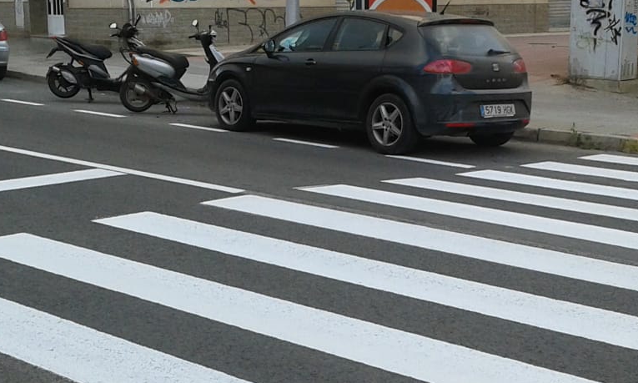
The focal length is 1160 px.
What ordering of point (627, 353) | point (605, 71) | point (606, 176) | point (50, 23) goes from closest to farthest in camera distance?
point (627, 353), point (606, 176), point (605, 71), point (50, 23)

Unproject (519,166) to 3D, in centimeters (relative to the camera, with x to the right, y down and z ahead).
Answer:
(215, -27, 1249)

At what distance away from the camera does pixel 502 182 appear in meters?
11.3

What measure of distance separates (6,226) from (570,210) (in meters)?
4.56

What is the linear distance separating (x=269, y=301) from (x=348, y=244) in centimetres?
161

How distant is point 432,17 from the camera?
1315 cm

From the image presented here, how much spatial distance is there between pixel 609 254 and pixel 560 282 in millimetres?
931

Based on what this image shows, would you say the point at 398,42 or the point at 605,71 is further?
the point at 605,71

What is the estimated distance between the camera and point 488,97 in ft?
42.2

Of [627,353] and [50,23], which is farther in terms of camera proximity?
[50,23]

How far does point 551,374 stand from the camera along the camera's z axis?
5489 mm

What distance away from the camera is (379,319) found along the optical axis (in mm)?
6381

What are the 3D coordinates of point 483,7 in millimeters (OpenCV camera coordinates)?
(4879, -5457, 34843)

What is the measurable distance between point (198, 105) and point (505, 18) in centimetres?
1924

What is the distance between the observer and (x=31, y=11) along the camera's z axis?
33.1 meters

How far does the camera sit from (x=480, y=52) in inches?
511

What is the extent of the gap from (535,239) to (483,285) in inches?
58.4

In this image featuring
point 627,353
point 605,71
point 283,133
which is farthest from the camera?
point 605,71

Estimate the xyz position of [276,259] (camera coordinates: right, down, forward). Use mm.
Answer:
(-282, 455, 7711)

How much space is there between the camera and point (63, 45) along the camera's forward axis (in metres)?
17.6

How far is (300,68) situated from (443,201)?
4.34 m

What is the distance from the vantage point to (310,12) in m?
31.1
